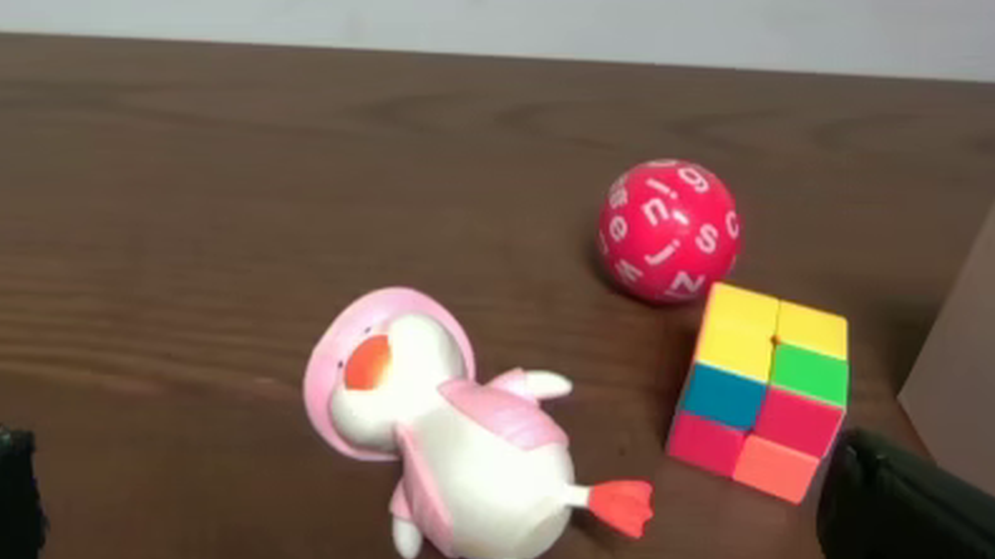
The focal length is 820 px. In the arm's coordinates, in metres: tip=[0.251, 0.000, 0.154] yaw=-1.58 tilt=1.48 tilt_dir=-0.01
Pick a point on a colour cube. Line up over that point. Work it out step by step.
Colour cube: at (756, 421)
Spot straight below the gripper: below the image
Error right in the image ≈ 0.121 m
Error up in the image ≈ 0.133 m
Image right, in the arm's axes = (cos(yaw), sin(yaw)) = (cos(-1.58), sin(-1.58)) = (-0.009, -1.000)
Image up, in the arm's axes = (-sin(yaw), cos(yaw)) = (1.000, -0.009)
Move = error right × image right + error up × image up = 0.121 × (-0.009, -1.000) + 0.133 × (1.000, -0.009) = (0.132, -0.122) m
Goal = tip + move = (0.251, 0.000) + (0.132, -0.122) = (0.383, -0.122) m
Length of the move = √(0.132² + (-0.122)²) = 0.180 m
Already lined up (within 0.02 m)? 0.180 ≥ 0.02, so no
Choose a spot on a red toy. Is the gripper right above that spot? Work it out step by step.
Red toy: at (668, 225)
Spot straight below the gripper: below the image
Error right in the image ≈ 0.109 m
Error up in the image ≈ 0.223 m
Image right, in the arm's axes = (cos(yaw), sin(yaw)) = (cos(-1.58), sin(-1.58)) = (-0.009, -1.000)
Image up, in the arm's axes = (-sin(yaw), cos(yaw)) = (1.000, -0.009)
Move = error right × image right + error up × image up = 0.109 × (-0.009, -1.000) + 0.223 × (1.000, -0.009) = (0.222, -0.111) m
Goal = tip + move = (0.251, 0.000) + (0.222, -0.111) = (0.473, -0.111) m
Length of the move = √(0.222² + (-0.111)²) = 0.248 m
Lined up (within 0.02 m)? 0.248 ≥ 0.02, so no
